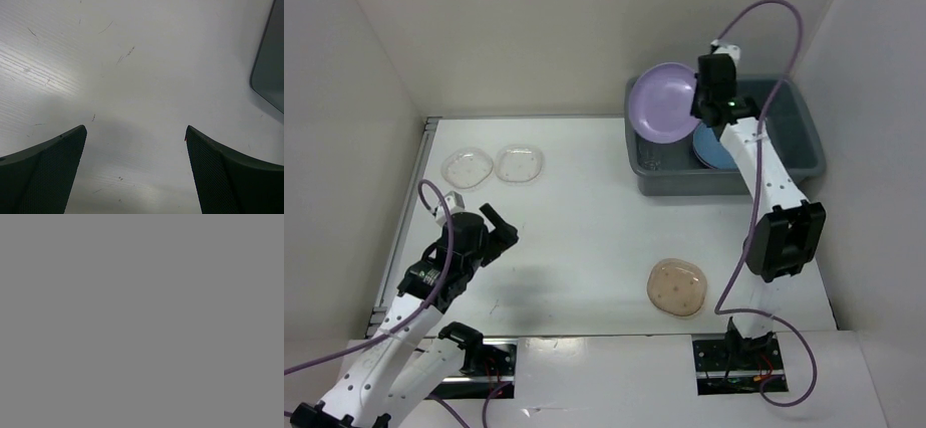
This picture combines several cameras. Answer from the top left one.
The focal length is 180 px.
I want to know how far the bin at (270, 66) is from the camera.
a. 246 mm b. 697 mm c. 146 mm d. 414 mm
d.
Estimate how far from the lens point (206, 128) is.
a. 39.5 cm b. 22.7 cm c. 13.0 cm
a.
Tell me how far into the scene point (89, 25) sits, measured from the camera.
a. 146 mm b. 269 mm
b.
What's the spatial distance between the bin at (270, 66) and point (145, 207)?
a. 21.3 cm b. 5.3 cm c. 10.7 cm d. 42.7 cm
d.
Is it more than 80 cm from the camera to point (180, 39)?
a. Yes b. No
b.
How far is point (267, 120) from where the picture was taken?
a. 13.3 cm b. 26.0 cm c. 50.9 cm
c.
